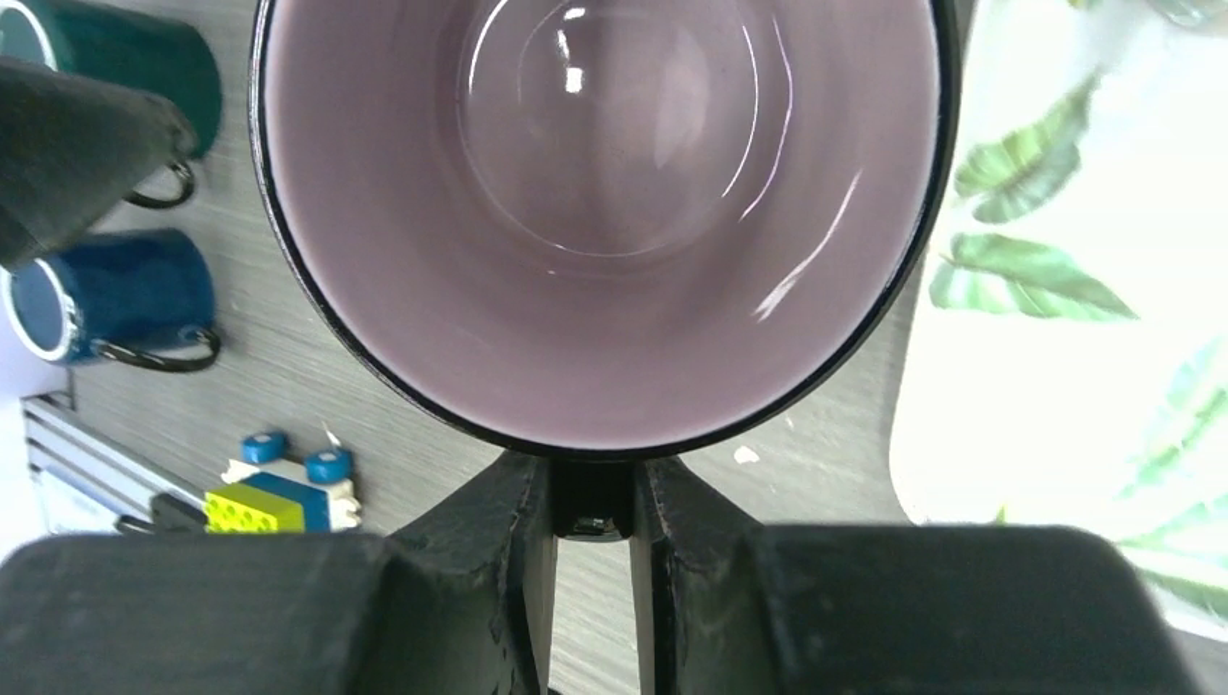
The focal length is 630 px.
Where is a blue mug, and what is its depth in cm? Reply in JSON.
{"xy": [109, 300], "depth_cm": 38.6}
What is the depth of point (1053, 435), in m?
0.234
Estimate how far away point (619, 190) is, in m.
0.144
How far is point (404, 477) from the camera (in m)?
0.396
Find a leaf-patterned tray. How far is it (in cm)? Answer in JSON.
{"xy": [1063, 406], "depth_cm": 23.0}
